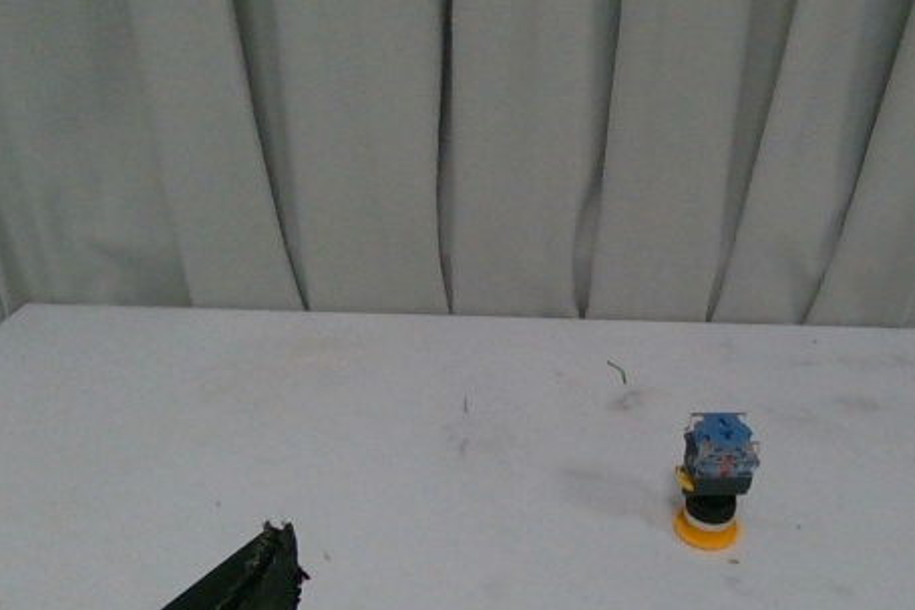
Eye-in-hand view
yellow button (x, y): column 714, row 480
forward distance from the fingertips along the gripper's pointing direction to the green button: not in view
